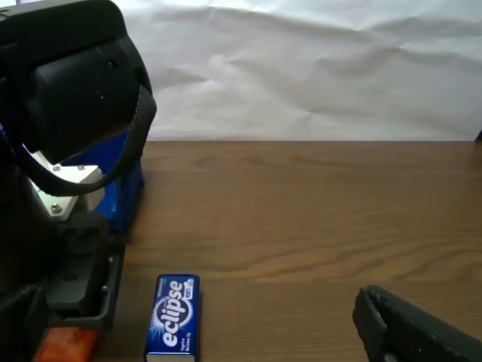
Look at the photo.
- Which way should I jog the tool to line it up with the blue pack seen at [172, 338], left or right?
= left
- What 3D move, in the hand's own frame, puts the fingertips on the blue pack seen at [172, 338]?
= Left: 0.026 metres / down: 0.142 metres / forward: 0.086 metres
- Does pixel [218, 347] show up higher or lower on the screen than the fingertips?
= Lower
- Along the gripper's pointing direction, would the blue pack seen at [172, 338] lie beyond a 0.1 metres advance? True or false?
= False
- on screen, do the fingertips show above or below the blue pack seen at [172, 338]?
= Above
